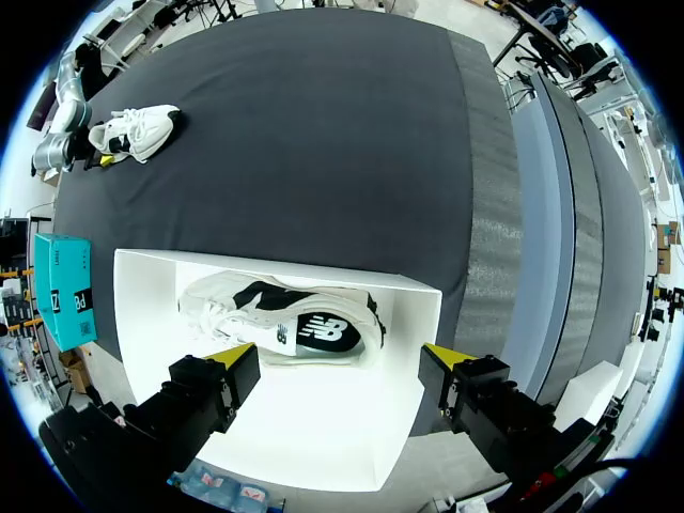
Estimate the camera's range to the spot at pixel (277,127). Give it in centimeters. 31.0 centimeters
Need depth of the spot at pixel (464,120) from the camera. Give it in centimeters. 31.1 centimeters
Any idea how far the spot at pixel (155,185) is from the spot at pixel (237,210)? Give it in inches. 8.5 inches
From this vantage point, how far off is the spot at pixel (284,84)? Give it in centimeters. 30.7 centimeters
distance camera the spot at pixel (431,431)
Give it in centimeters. 33.0 centimeters
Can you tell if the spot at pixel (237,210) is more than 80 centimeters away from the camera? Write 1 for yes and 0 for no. 0
